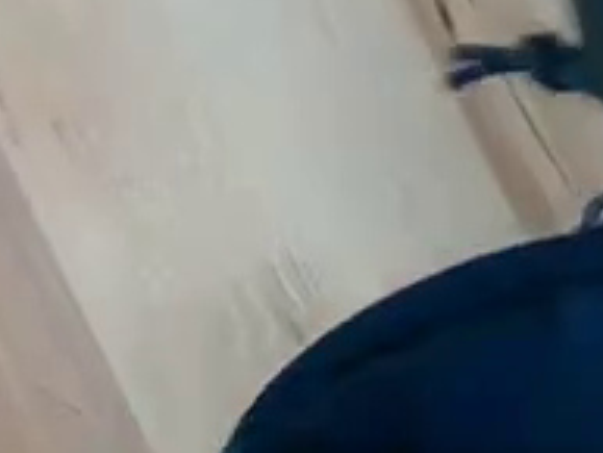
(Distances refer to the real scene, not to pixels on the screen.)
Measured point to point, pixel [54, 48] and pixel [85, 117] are 0.6 inches apart.
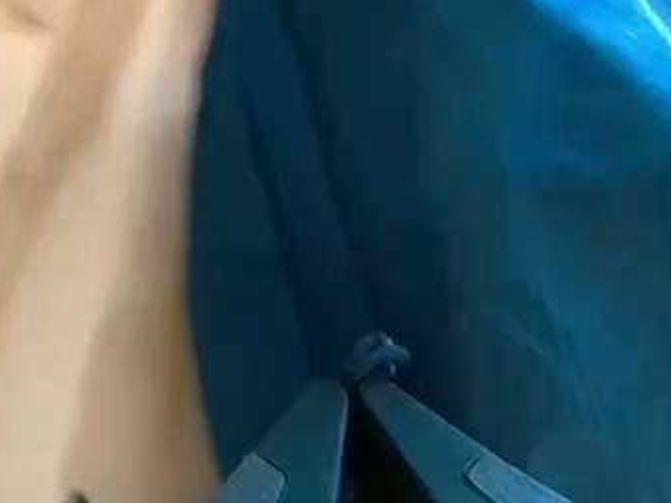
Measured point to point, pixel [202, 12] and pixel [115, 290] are 6.9 inches apart.
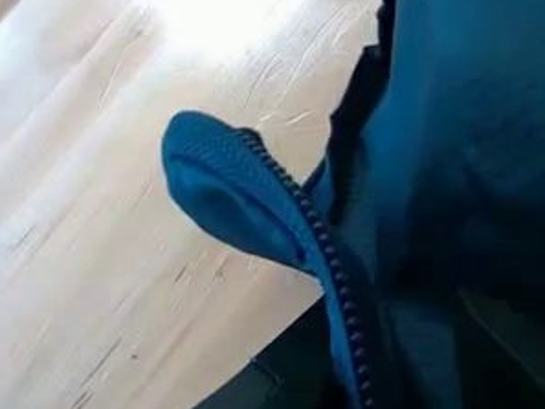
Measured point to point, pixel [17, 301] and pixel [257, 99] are 5.4 inches apart.
